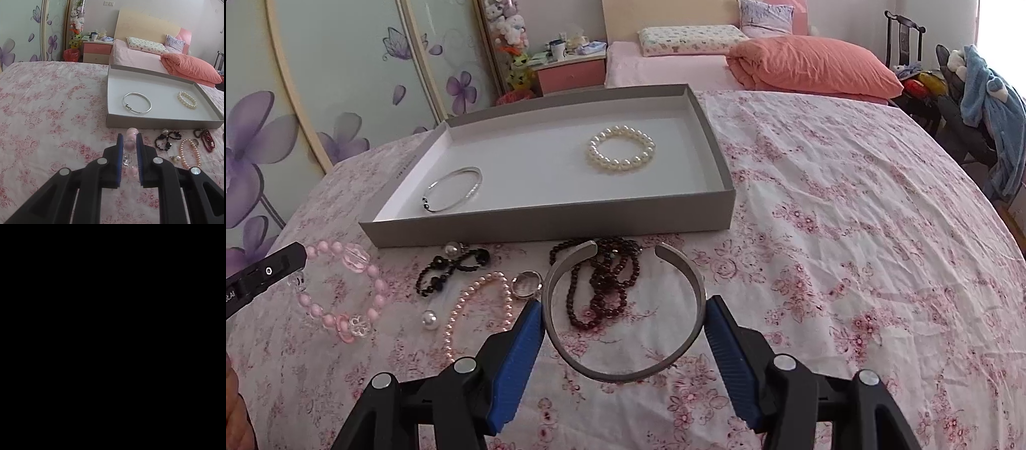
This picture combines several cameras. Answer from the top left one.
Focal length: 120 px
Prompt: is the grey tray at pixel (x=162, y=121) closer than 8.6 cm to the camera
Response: no

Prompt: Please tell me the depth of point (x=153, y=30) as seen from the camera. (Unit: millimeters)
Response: 1716 mm

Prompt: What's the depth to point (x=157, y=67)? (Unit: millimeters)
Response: 1286 mm

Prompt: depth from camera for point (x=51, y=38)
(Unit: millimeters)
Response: 1296 mm

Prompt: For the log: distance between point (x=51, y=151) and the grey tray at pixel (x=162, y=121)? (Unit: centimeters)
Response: 20.1 cm

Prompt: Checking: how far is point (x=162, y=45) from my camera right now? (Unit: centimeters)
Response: 175.8 cm

